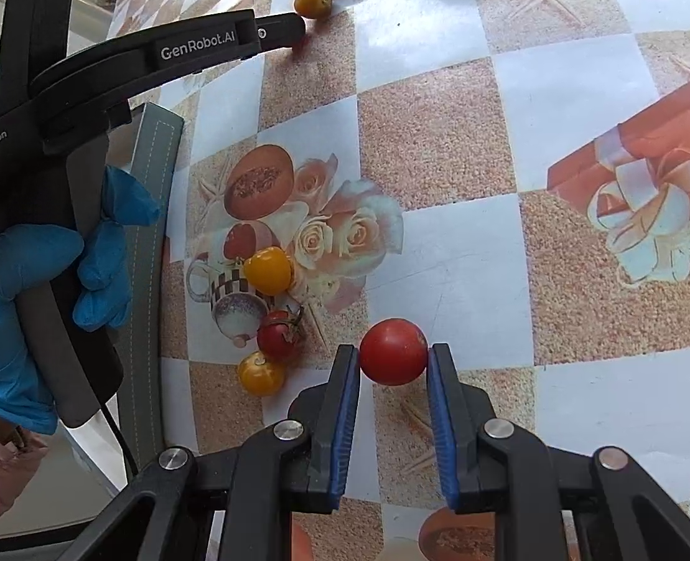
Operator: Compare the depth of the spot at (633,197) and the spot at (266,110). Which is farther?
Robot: spot at (266,110)
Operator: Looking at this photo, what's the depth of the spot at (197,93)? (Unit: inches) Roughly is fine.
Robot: 10
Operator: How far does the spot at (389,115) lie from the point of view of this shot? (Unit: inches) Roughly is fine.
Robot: 6
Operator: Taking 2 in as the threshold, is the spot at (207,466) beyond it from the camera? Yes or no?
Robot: yes
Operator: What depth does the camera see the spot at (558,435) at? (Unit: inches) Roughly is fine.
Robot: 5
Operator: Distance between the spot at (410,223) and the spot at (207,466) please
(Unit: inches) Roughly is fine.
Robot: 5
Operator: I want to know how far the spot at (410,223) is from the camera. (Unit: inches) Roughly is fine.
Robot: 6
